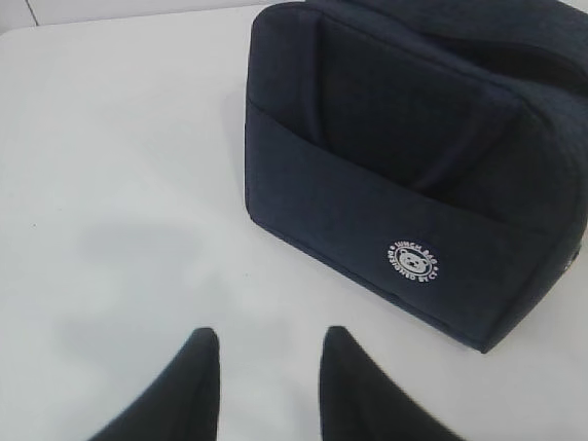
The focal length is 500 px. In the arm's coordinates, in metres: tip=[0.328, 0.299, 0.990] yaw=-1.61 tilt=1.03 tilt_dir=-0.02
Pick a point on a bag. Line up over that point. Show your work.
Bag: pixel (414, 134)
Going straight down, the gripper lands: below the picture
Error right in the picture ≈ 0.077 m
Error up in the picture ≈ 0.158 m
Picture right, in the arm's axes = (cos(yaw), sin(yaw)) = (cos(-1.61), sin(-1.61)) = (-0.039, -0.999)
Picture up, in the arm's axes = (-sin(yaw), cos(yaw)) = (0.999, -0.039)
Move = error right × picture right + error up × picture up = 0.077 × (-0.039, -0.999) + 0.158 × (0.999, -0.039) = (0.155, -0.083) m
New position = tip + move = (0.328, 0.299) + (0.155, -0.083) = (0.483, 0.216) m
Length of the move = √(0.155² + (-0.083)²) = 0.176 m
Already lined up (within 0.02 m)? 0.176 ≥ 0.02, so no
